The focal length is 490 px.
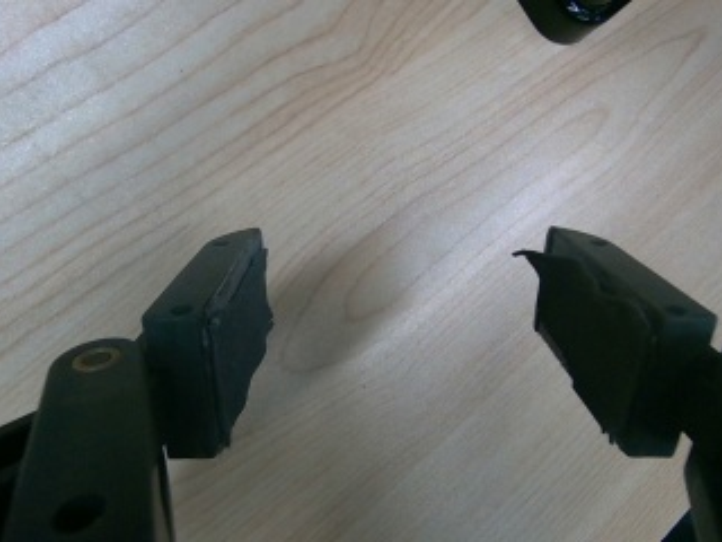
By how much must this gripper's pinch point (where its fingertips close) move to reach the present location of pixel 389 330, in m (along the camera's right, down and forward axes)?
(-0.003, 0.009, 0.023)

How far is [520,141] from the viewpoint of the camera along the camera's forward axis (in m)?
0.145

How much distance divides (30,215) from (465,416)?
12.5 centimetres

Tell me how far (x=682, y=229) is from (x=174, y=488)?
17.3 cm

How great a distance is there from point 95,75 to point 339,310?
83mm

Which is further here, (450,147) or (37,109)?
(450,147)

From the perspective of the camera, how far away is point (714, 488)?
0.061m

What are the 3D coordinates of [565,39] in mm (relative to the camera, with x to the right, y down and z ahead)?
(62, -70, 146)

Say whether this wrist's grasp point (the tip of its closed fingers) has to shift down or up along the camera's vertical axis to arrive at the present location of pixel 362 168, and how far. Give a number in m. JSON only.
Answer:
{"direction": "up", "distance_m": 0.036}

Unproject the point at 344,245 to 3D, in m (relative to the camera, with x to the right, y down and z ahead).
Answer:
(-0.004, -0.007, 0.133)

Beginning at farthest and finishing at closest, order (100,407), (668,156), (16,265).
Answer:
(668,156) → (16,265) → (100,407)

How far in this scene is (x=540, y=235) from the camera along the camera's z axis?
0.484ft

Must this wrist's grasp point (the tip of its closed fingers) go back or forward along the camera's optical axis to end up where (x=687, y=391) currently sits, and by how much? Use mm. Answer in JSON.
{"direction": "back", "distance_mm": 45}

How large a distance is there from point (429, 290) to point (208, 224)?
0.204 feet

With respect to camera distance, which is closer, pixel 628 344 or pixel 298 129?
pixel 628 344

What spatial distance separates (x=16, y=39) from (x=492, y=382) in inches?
5.91

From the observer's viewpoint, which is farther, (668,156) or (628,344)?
(668,156)

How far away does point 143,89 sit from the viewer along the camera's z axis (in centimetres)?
12.0

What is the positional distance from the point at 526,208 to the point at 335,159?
2.34 inches

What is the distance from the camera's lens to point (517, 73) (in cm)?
14.5

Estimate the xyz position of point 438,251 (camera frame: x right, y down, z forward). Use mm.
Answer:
(22, -5, 139)

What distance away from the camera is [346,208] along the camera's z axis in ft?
0.436

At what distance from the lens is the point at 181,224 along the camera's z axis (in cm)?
12.3

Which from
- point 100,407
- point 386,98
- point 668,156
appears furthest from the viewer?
point 668,156

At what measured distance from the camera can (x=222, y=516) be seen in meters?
0.126

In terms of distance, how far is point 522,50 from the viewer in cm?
14.5

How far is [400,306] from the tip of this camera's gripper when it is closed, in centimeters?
2.4
